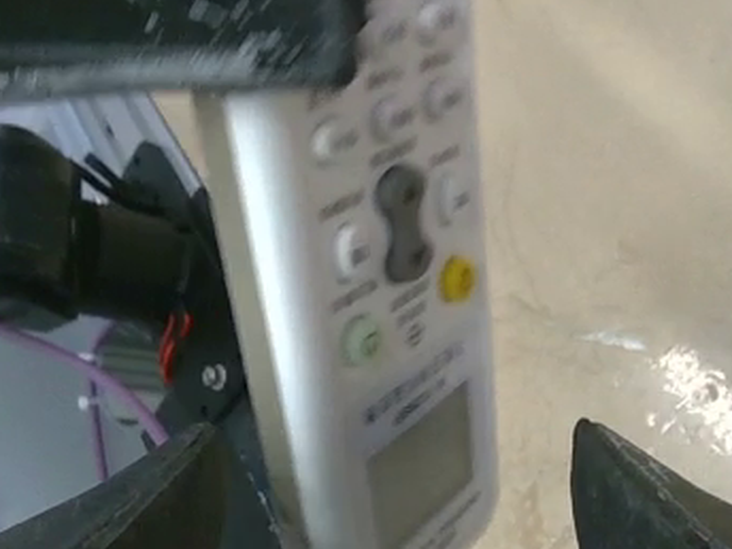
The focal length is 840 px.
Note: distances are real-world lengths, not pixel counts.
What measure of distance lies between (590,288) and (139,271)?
250mm

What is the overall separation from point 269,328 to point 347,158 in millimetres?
24

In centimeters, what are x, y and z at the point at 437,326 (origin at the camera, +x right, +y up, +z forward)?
(1.1, -0.8, 13.0)

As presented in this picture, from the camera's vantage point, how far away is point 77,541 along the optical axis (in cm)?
9.1

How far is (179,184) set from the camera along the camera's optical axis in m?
0.517

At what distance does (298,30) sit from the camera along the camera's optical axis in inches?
3.51

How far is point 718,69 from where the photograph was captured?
28.7 cm

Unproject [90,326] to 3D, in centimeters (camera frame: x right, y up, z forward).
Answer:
(-18.4, -3.6, 56.7)

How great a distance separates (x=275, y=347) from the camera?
11.2cm

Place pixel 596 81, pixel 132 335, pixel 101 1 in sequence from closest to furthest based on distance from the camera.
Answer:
1. pixel 101 1
2. pixel 596 81
3. pixel 132 335

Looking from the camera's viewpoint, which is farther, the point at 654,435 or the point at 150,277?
the point at 150,277

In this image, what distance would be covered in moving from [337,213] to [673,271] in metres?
0.207

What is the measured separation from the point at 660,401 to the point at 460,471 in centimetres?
16.1

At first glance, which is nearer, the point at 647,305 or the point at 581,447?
the point at 581,447

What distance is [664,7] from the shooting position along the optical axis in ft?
1.008

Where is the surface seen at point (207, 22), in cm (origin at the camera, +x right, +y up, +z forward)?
(-1.7, 2.7, 9.2)

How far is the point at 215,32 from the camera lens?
0.092 metres

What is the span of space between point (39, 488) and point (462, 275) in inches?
20.99

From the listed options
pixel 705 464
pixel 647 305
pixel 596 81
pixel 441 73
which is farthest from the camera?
pixel 596 81

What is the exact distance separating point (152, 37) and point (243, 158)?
17 millimetres

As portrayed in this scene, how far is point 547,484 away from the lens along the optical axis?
0.999 feet

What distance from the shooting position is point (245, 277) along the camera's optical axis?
11.2 centimetres

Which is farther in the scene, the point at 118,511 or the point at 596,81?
the point at 596,81
